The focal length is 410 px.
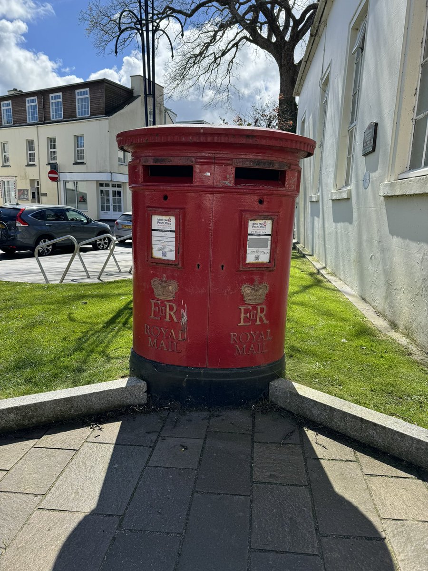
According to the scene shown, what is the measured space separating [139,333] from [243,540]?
5.31ft

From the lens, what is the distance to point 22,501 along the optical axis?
2.13 m

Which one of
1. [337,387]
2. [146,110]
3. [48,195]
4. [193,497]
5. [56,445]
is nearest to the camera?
[193,497]

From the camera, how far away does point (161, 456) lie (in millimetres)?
2494

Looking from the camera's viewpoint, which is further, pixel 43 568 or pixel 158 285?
pixel 158 285

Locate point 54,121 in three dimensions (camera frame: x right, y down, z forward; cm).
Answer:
(-1201, -1233, 3094)

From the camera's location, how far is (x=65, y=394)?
2.87 metres

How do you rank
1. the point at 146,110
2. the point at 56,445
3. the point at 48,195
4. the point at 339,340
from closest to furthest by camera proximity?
the point at 56,445
the point at 339,340
the point at 146,110
the point at 48,195

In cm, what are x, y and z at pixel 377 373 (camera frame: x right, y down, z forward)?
(136, 73, 340)

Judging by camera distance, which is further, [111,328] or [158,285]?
[111,328]

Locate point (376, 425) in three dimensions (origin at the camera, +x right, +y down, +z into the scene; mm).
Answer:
(1014, 869, 2559)

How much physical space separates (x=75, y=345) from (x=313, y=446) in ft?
8.21

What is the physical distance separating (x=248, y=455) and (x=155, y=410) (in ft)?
2.65

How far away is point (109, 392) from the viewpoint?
9.69 feet

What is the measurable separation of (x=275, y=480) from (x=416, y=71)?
14.5ft

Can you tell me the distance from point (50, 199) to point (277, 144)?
1282 inches

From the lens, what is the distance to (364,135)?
581cm

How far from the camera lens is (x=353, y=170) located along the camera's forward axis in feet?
21.8

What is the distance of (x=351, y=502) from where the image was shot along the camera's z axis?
2.14 meters

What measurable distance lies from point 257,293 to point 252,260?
0.24 metres

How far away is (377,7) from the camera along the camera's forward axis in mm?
5680

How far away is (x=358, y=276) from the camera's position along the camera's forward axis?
6.11 meters

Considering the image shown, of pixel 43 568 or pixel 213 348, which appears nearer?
pixel 43 568
